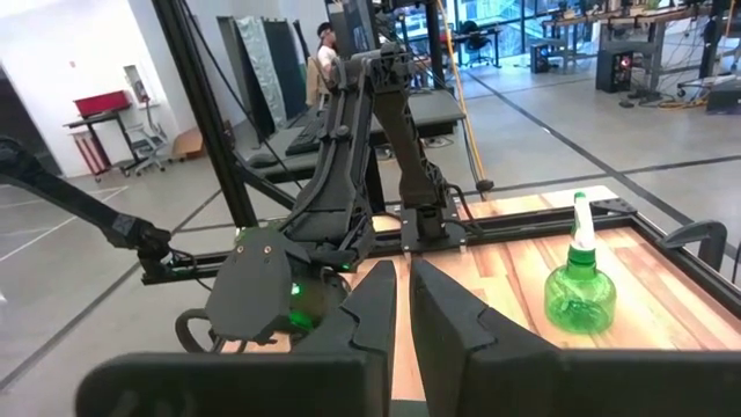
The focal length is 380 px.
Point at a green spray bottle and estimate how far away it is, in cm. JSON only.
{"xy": [580, 289], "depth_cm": 48.8}
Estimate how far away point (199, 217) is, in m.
3.423
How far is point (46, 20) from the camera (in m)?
4.773
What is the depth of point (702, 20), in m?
3.778
